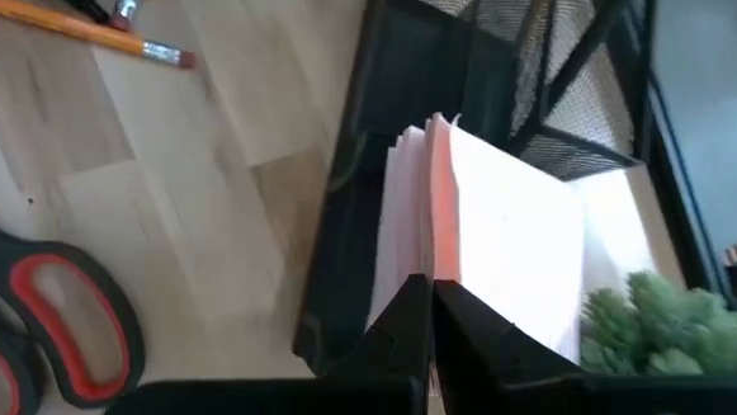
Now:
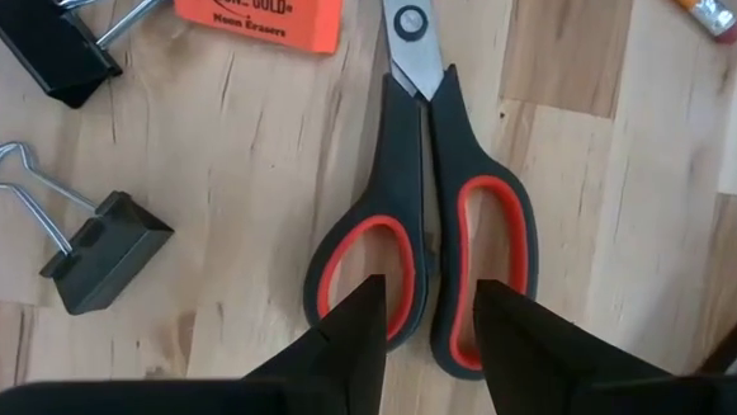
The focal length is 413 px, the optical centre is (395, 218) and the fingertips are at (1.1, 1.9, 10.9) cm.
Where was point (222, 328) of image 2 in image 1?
out of view
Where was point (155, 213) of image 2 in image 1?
out of view
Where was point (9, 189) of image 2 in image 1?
out of view
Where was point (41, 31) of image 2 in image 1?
out of view
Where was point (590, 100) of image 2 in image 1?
[105, 153]
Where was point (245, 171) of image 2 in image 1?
out of view
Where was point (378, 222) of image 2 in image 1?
out of view
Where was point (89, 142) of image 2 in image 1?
out of view
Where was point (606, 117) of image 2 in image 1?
[127, 158]
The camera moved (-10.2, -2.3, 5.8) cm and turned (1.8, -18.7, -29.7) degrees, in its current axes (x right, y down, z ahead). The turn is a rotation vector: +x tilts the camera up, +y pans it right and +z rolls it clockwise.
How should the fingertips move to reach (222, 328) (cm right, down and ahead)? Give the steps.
In image 1: out of view, so can't triangulate
Estimated depth ≈ 13.3 cm
Right of the camera = (x - centre x) · depth / focal length = (222 - 395) · 13.3 / 413 = -5.6 cm
Down from the camera = (y - centre y) · depth / focal length = (328 - 218) · 13.3 / 413 = 3.5 cm
Offset = (right, down, depth) - fingertips = (-5.6, 3.5, 13.3) - (1.1, 1.9, 10.9) = (-6.7, 1.6, 2.4) cm
If I closed now, would that point be between the fingertips? no
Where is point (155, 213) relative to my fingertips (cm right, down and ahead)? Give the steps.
In image 1: out of view, so can't triangulate
Estimated depth ≈ 12.9 cm
Right of the camera = (x - centre x) · depth / focal length = (155 - 395) · 12.9 / 413 = -7.5 cm
Down from the camera = (y - centre y) · depth / focal length = (213 - 218) · 12.9 / 413 = -0.2 cm
Offset = (right, down, depth) - fingertips = (-7.5, -0.2, 12.9) - (1.1, 1.9, 10.9) = (-8.6, -2.1, 2.0) cm
If I closed now, would that point be between the fingertips? no
